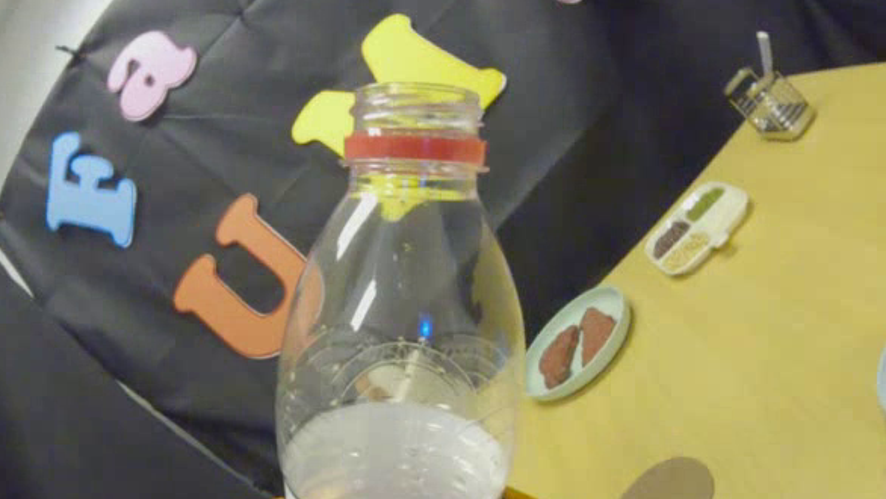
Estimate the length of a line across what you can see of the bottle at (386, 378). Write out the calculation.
Actual size ~ 5.1 cm
Endpoints: (279, 373), (522, 385)
Size in pixels = sqrt((522 - 279)**2 + (385 - 373)**2) = 243 px
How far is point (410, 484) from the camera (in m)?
0.09
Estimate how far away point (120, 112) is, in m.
1.04
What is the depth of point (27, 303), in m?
1.09
